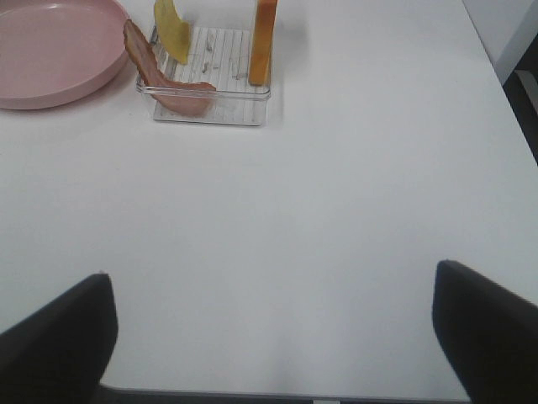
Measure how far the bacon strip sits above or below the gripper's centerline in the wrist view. Up: 0.052 metres
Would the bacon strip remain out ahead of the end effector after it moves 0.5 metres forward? No
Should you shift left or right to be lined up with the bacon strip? Left
